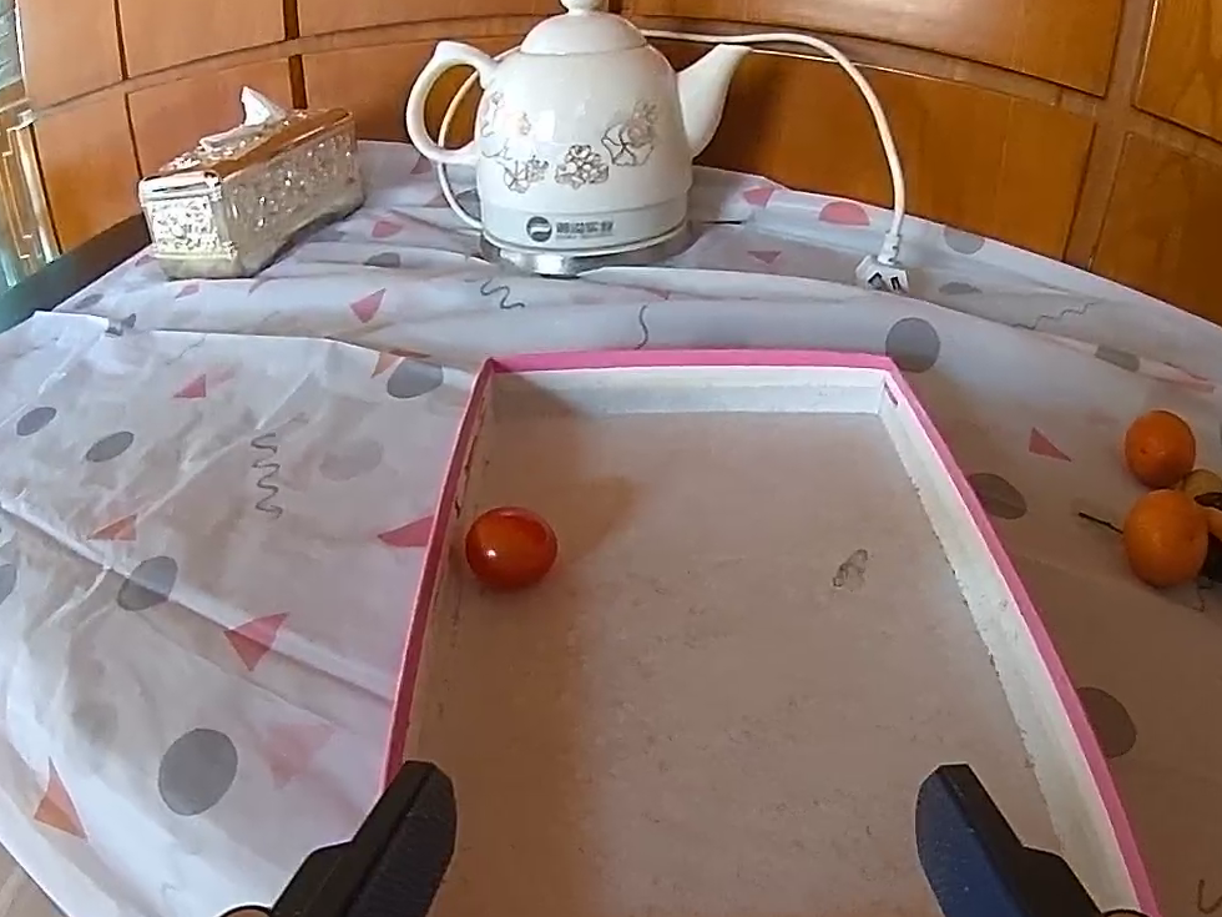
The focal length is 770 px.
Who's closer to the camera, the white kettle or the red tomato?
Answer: the red tomato
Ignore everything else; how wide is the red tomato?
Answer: 3.2 centimeters
